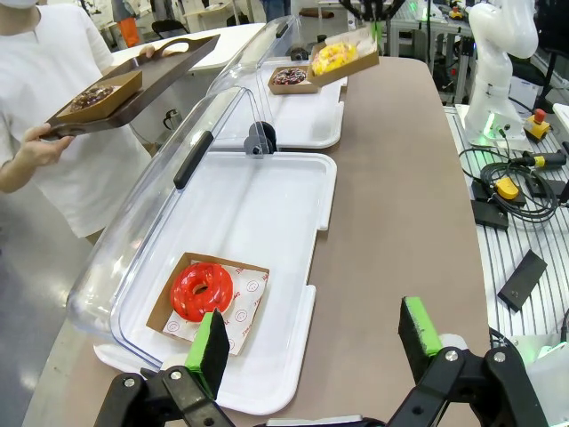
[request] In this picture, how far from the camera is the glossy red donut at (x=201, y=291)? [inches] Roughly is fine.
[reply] 17
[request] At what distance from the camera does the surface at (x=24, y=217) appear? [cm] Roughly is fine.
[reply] 210
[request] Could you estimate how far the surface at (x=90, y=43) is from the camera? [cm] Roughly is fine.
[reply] 64
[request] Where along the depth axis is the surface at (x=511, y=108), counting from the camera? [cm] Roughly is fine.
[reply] 76
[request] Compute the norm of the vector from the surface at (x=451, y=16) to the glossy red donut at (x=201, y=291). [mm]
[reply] 2560
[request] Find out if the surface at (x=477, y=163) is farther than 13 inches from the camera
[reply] yes
